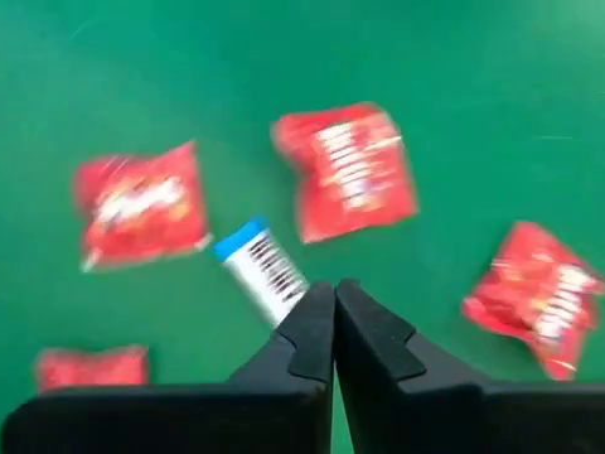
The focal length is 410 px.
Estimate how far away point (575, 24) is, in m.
0.268
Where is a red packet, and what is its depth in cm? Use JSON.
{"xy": [530, 303], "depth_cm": 24.9}
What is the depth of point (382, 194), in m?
0.263
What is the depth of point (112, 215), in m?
0.276
